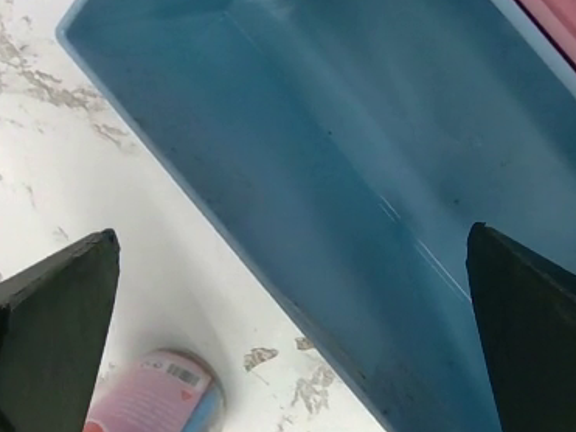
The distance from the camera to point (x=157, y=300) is 236 millimetres.
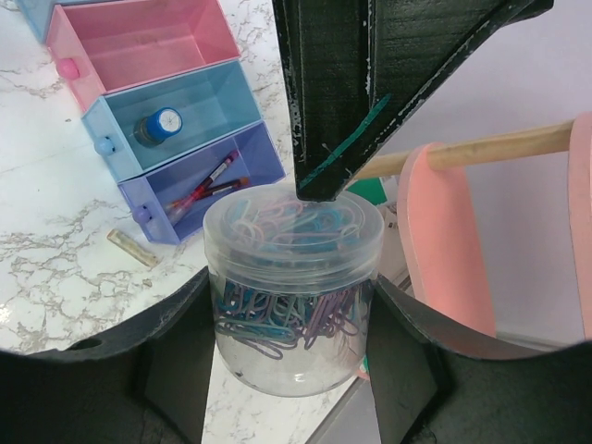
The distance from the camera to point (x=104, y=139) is 344 millimetres.
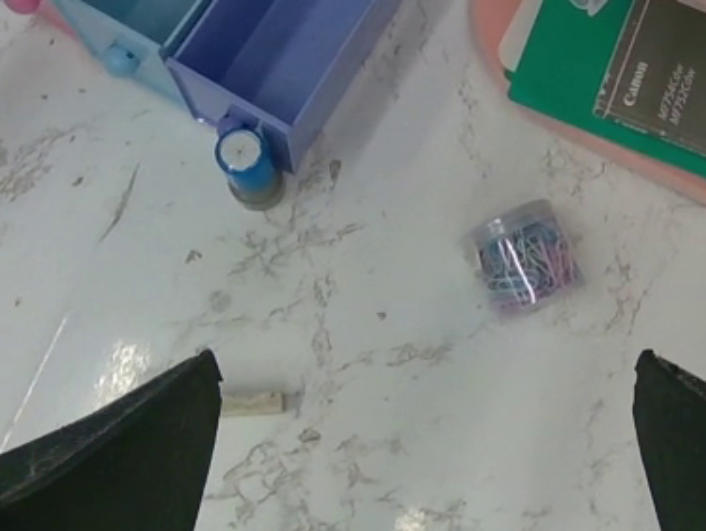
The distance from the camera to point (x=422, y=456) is 426 millimetres.
